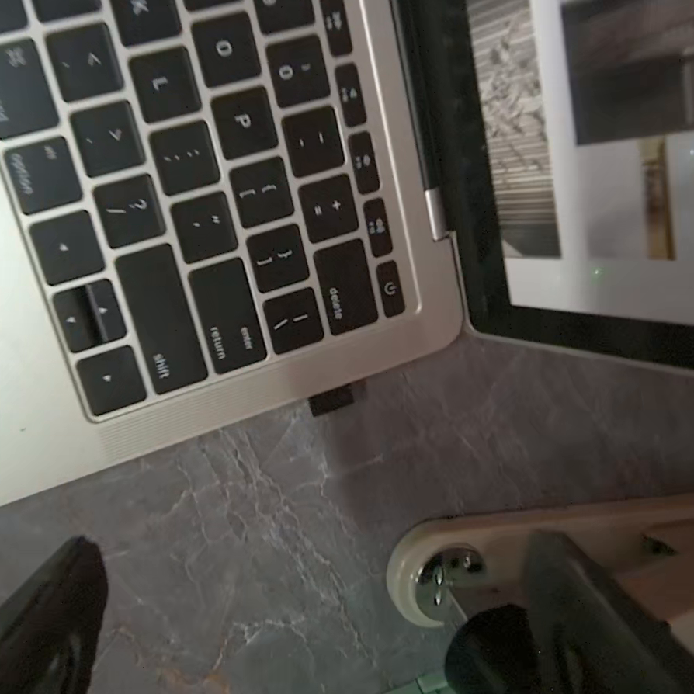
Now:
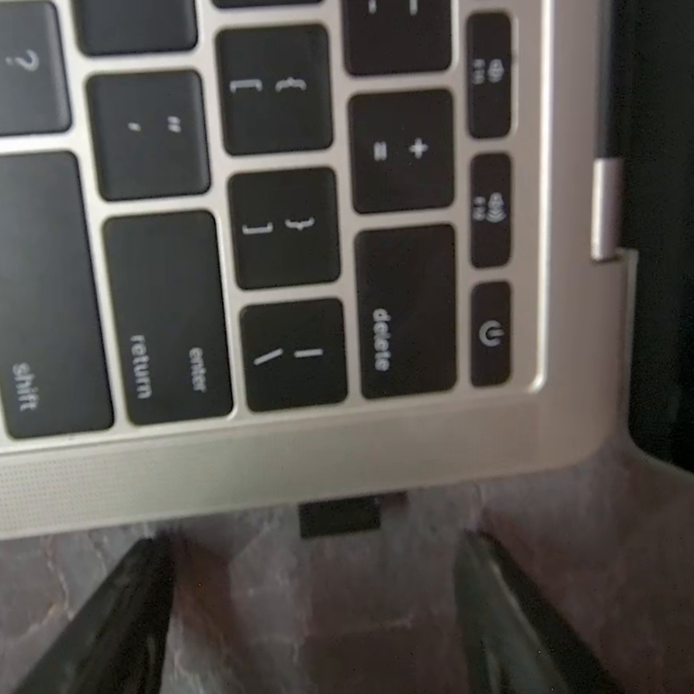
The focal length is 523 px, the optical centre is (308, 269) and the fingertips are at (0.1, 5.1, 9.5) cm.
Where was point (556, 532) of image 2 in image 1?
[451, 389]
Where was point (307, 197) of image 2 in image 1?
[286, 240]
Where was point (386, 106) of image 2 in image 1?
[317, 188]
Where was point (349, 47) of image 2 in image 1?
[294, 164]
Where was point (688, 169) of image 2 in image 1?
[465, 189]
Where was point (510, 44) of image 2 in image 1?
[371, 146]
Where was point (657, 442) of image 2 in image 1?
[484, 324]
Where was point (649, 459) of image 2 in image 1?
[487, 336]
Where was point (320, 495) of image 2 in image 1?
[319, 390]
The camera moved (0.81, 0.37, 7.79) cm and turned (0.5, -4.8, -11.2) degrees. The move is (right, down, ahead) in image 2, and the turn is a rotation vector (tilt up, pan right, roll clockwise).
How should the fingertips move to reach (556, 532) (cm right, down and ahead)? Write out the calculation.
In image 1: (451, 389)
Lens distortion: small
Corrected for the turn = (451, 389) rotated by (-0.5, 4.8, 11.2) degrees = (472, 427)
Parallax in y = 427 - 532 = -105 px
Pixels from centre = 427 - 269 = 158 px
Depth = (focal length * move down - pixels from centre * move ahead) / parallax = (523 * 0.37 - 158 * 7.79) / (-105) = (193.51 - 1230.82) / (-105) = -1037.31 / (-105) = 9.9 cm
Right of the camera ~ 4.7 cm
Down from the camera ~ 4.7 cm
Offset = (right, down, depth) - fingertips = (4.7, 4.7, 9.9) - (0.1, 5.1, 9.5) = (4.6, -0.4, 0.4) cm
Between the fingers? maybe
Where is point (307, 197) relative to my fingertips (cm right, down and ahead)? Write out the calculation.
In image 1: (286, 240)
Lens distortion: small
Corrected for the turn = (286, 240) rotated by (-0.5, 4.8, 11.2) degrees = (335, 245)
Parallax in y = 245 - 197 = 48 px
Pixels from centre = 245 - 269 = -24 px
Depth = (focal length * move down - pixels from centre * move ahead) / parallax = (523 * 0.37 - (-24) * 7.79) / 48 = (193.51 - (-186.96)) / 48 = 380.47 / 48 = 7.9 cm
Right of the camera = (x - centre x) * depth / focal length = (307 - 308) * 7.9 / 523 = 0.0 cm
Down from the camera = (y - centre y) * depth / focal length = (197 - 269) * 7.9 / 523 = -1.1 cm
Offset = (right, down, depth) - fingertips = (0.0, -1.1, 7.9) - (0.1, 5.1, 9.5) = (-0.1, -6.2, -1.6) cm
Between the fingers? no
